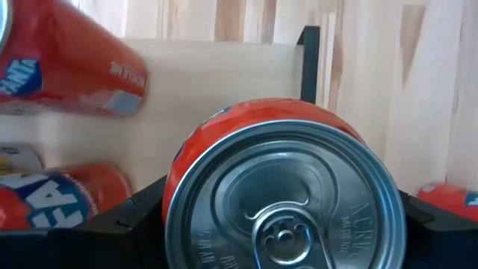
Range to the red canned beverage located at [284, 186]?
(A) 9.3 inches
(B) 5.1 inches
(C) 2.7 inches
Answer: (C)
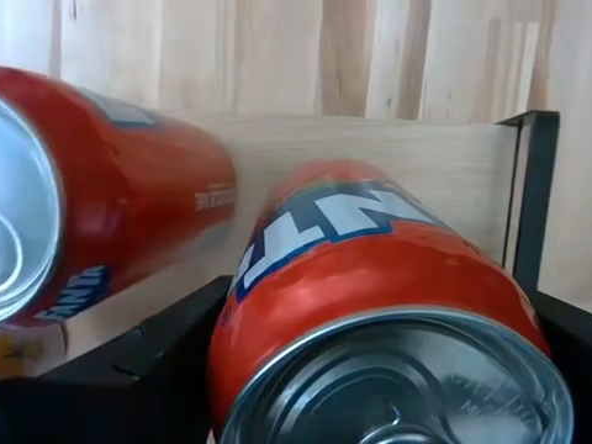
Range to the board located at [422, 154]?
(A) 3.7 inches
(B) 1.8 inches
(C) 16.1 inches
(D) 7.7 inches
Answer: (D)
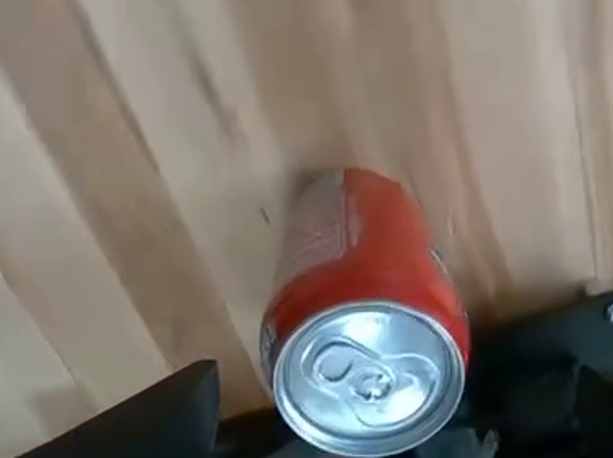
Range to the red can located at [365, 332]?
(A) 5.6 inches
(B) 26.9 inches
(C) 12.3 inches
Answer: (A)
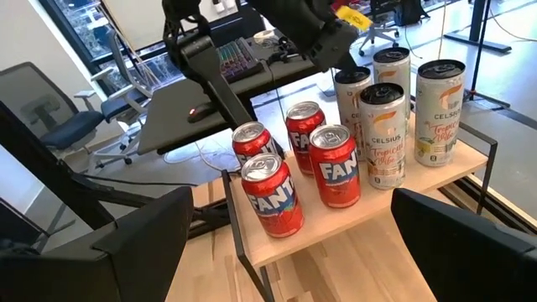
Range to the tall cans located at [382, 135]?
(A) 24.3 inches
(B) 14.1 inches
Answer: (B)
